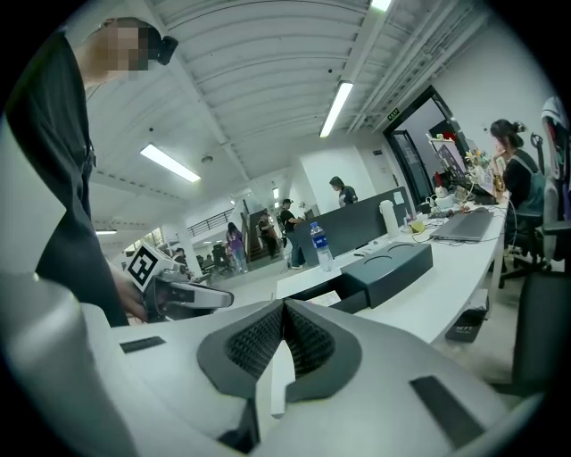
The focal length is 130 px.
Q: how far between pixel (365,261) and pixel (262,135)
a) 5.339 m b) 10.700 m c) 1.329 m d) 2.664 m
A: d
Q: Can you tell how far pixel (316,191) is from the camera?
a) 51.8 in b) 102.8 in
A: b
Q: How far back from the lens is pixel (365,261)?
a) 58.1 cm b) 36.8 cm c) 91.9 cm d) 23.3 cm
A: b
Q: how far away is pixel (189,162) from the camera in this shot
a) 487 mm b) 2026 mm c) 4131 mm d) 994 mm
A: b
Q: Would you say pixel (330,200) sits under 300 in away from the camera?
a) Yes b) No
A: a
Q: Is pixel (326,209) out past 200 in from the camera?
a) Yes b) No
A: b
